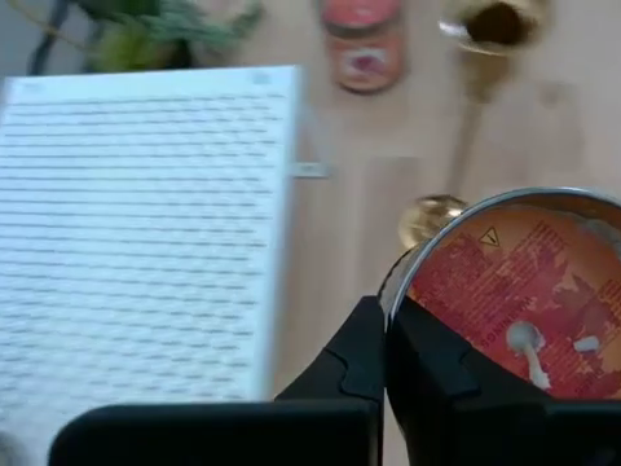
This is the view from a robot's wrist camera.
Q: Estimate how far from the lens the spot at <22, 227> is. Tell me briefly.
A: 27.1 centimeters, roughly.
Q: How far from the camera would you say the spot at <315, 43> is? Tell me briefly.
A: 43.3 centimeters.
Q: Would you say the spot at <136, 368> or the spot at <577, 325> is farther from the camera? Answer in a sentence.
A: That would be the spot at <136, 368>.
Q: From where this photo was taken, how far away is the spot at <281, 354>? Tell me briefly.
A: 34.7 centimeters from the camera.
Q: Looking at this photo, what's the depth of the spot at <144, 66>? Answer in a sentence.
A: I'd say 39.4 centimeters.
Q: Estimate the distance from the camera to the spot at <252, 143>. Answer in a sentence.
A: I'd say 25.3 centimeters.
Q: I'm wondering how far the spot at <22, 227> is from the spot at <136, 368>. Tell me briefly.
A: Just about 12.3 centimeters.
